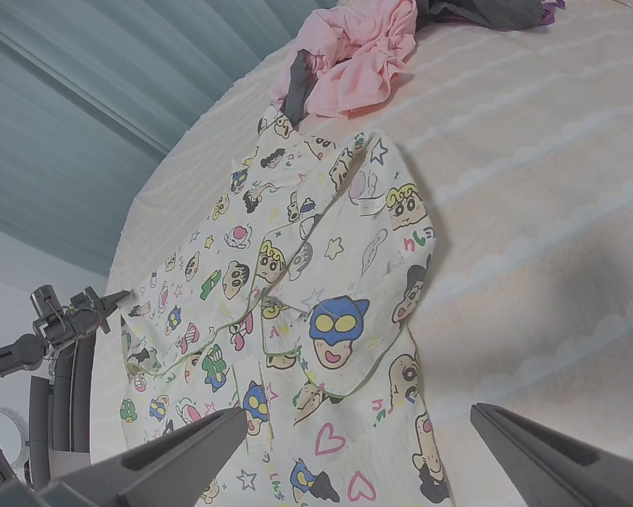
Can you tell how far point <541, 112> is from the camera (cm)? Round it. Number only.
17
Which is at a greater distance from the camera, point <519, 192> or point <274, 305>?
point <274, 305>
When you look at this picture and think about how far things are from the camera, which would you say is nearer, point <506, 242> or point <273, 140>?
point <506, 242>
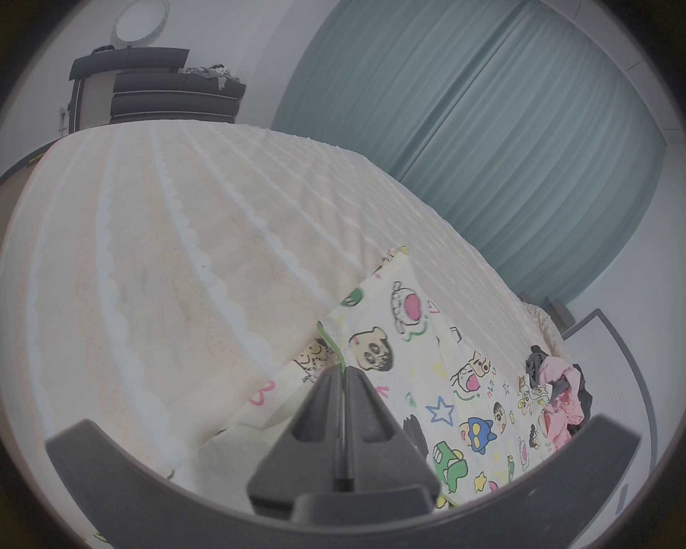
Can you tell how far point <183, 301> is from the camera (cm)? Round it. Number only.
11
Which is at a greater distance from the camera, point <227, 180> or point <457, 425>?
point <227, 180>
When you look at this picture and think about how far things are from the camera, which would you say is nearer, point <461, 203> or point <215, 127>?
point <215, 127>
